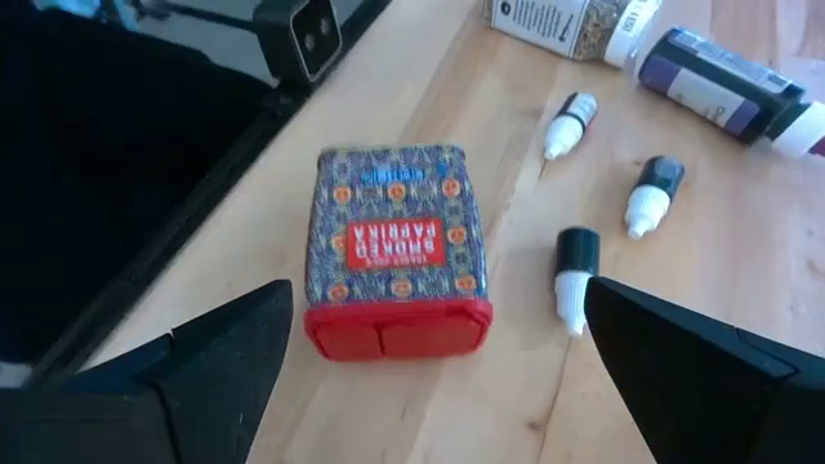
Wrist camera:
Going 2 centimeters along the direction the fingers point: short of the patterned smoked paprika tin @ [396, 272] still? Yes
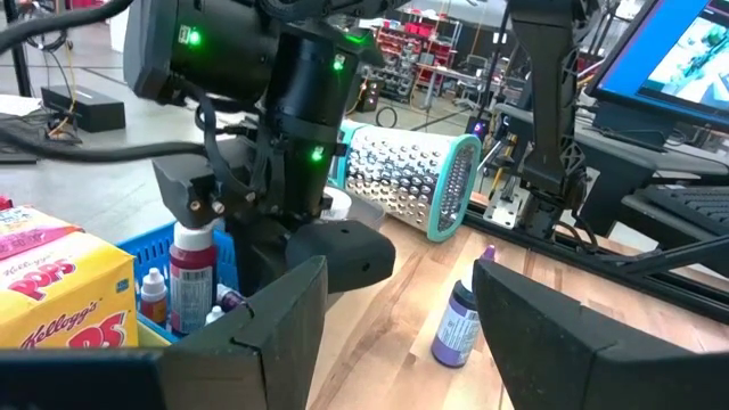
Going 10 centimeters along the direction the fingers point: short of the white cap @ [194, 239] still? Yes
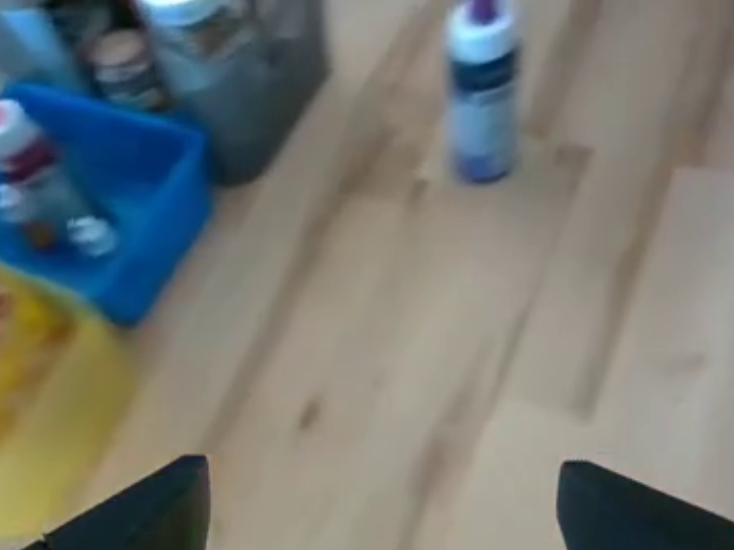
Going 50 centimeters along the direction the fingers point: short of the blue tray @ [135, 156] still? No
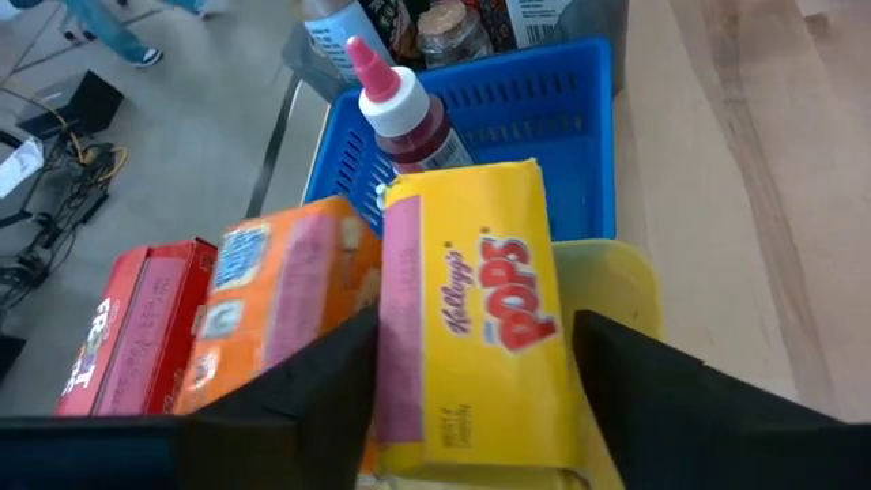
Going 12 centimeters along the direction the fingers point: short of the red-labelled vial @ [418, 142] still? No
